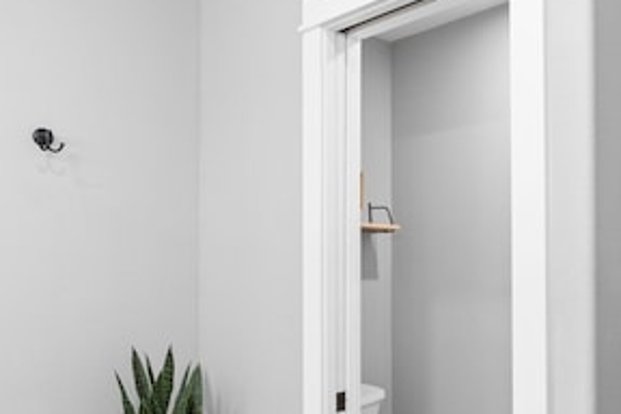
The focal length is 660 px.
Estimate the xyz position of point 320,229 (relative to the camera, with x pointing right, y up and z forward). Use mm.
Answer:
(37, -68, 1930)

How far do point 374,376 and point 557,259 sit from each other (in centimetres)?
196

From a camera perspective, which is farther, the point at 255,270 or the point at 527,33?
the point at 255,270

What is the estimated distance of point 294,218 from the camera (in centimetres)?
205

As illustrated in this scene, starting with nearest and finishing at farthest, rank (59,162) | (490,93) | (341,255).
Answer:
(341,255) < (59,162) < (490,93)

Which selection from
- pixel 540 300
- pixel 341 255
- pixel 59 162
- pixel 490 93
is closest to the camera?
pixel 540 300

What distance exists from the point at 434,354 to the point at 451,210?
660 mm

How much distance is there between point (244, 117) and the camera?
232 centimetres

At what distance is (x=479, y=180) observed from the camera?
2.74 metres

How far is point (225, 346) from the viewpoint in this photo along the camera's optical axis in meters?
2.36

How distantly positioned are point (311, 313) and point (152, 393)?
2.08 feet

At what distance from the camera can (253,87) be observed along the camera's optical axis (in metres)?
2.28

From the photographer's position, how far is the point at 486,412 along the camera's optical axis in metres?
2.62

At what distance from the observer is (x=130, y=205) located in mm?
2406

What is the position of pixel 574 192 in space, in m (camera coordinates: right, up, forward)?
(0.53, 0.03, 1.25)

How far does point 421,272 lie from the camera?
299cm

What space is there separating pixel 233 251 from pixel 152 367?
1.60 ft

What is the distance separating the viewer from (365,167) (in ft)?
10.2

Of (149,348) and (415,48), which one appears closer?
(149,348)

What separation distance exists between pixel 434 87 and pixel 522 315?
183 centimetres

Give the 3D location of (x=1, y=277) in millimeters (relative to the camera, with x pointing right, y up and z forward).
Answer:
(-886, -217, 2171)

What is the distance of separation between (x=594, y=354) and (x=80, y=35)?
1.90 metres

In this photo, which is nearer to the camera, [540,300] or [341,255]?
[540,300]
